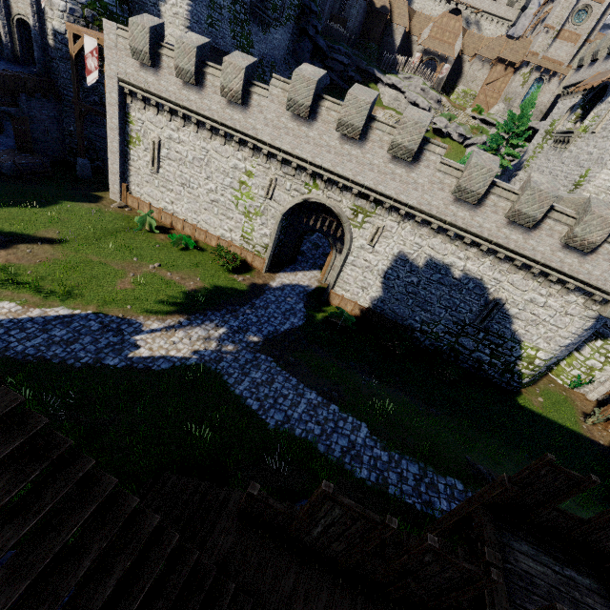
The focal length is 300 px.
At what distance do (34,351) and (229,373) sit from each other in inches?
305

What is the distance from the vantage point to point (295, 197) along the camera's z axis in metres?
19.5

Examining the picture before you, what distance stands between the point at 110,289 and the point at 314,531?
16.1 m

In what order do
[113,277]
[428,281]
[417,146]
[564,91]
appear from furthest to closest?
1. [564,91]
2. [428,281]
3. [113,277]
4. [417,146]

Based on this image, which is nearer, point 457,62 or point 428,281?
point 428,281

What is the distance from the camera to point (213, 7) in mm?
23641

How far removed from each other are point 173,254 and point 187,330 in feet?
24.3

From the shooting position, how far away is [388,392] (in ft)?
53.7

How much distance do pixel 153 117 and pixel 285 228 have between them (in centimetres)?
1110

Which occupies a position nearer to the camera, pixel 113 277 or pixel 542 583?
pixel 542 583

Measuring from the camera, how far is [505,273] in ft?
58.3

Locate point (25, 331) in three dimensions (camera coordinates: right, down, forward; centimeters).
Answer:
(-1179, 111, 1286)

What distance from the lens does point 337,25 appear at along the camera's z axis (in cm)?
4612

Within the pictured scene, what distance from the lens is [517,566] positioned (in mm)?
6746

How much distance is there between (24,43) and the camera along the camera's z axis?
23141 millimetres

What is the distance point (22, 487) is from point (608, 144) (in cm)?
3235

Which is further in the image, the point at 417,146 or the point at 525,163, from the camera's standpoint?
the point at 525,163

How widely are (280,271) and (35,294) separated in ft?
47.5

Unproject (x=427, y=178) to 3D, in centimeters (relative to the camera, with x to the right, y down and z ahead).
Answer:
(655, -675, 1631)

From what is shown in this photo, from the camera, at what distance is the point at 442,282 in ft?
62.8

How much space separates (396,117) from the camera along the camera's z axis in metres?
43.6

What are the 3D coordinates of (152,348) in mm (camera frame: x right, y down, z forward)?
(-7111, 2028, 14266)

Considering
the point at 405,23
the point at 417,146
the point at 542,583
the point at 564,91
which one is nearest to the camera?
the point at 542,583
